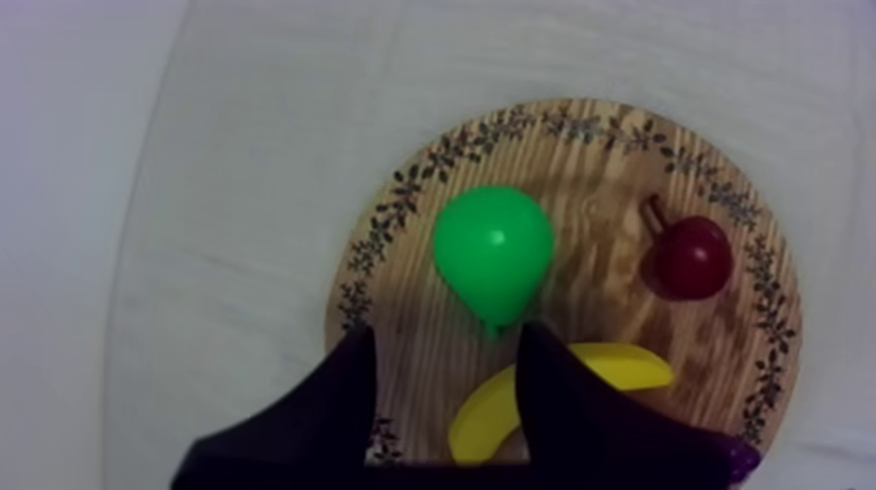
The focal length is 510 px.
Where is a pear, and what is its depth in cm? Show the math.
Location: (493, 250)
Endpoints: (456, 197), (534, 296)
Size in the image = √((534 − 456)² + (296 − 197)²) = 126 px
Physical size ≈ 7.4 cm
Distance from the camera = focal length × physical size ÷ size in the image = 510 × 7.4 ÷ 126 = 30.0 cm
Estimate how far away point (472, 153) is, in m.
0.329
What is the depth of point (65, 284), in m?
0.351
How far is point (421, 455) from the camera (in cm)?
32.9
